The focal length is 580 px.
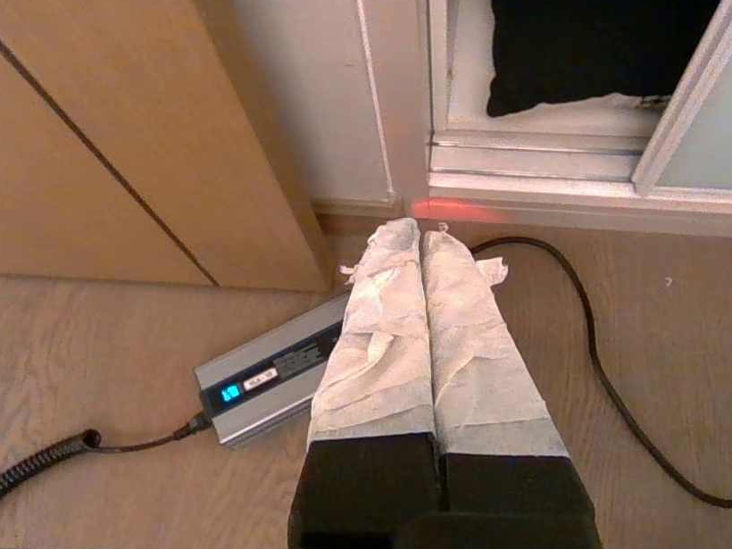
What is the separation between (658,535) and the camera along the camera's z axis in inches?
26.14

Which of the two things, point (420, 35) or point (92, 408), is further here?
point (92, 408)

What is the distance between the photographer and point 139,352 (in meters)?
0.82

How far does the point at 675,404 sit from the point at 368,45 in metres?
0.56

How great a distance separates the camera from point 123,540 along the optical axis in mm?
725

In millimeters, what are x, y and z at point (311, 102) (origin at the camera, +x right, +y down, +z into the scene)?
(-60, -185, 624)

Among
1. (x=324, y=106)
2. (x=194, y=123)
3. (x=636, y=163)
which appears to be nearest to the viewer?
(x=194, y=123)

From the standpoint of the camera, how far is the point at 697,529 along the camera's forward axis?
66.3cm

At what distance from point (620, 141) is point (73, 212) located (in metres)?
0.70

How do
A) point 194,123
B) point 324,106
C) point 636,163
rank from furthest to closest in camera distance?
point 636,163 → point 324,106 → point 194,123

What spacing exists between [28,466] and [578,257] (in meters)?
0.78

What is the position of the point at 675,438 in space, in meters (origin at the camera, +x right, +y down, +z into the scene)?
(0.368, 0.196, 0.703)

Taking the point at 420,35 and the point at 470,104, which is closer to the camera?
the point at 420,35

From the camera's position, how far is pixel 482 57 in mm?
829

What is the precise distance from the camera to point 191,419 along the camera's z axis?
2.432 ft

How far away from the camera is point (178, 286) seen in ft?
2.81

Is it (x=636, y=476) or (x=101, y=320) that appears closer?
(x=636, y=476)

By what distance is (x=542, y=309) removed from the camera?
2.575 ft

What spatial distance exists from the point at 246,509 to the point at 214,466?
0.226 feet

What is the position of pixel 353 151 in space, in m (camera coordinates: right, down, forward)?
(-0.017, -0.149, 0.705)

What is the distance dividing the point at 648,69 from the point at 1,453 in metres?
0.98

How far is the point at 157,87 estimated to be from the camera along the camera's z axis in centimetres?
43.6

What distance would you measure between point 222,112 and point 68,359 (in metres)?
0.55
